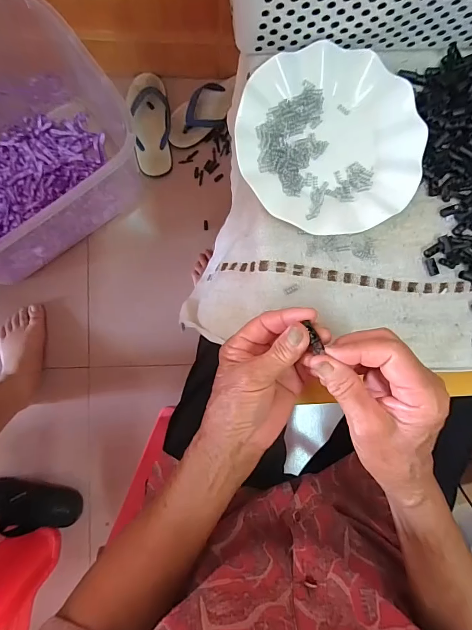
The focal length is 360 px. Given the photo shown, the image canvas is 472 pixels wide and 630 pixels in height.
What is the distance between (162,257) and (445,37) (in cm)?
65.6

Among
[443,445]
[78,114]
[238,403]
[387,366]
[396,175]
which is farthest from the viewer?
[78,114]

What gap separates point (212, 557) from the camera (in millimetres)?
339

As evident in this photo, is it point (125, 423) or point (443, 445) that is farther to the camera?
point (125, 423)

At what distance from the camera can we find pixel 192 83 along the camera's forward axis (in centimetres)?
83.4

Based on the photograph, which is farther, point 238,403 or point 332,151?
point 332,151

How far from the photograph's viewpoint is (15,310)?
2.685 ft

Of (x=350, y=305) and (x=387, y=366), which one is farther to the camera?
(x=350, y=305)

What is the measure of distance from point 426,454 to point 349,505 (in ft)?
0.68

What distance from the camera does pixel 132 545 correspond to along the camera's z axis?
0.30m

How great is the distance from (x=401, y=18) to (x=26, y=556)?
1.02m

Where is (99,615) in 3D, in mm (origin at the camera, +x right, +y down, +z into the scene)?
(-107, 236, 284)

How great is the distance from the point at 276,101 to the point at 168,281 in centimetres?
58.0

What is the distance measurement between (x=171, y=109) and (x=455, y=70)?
2.067ft

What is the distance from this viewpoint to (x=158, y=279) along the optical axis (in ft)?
2.88

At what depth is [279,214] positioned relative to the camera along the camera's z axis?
13.63 inches

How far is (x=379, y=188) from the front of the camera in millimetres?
362

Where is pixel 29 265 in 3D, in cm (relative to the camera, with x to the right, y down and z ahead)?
(-45.5, -10.9, 79.6)

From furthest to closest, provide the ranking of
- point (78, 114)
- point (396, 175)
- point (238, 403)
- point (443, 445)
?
point (78, 114) → point (443, 445) → point (396, 175) → point (238, 403)

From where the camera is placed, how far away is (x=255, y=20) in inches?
12.81

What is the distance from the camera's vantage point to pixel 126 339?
2.831ft

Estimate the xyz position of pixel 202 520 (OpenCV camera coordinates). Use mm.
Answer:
(-27, 169, 299)

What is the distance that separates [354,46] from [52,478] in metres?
0.93
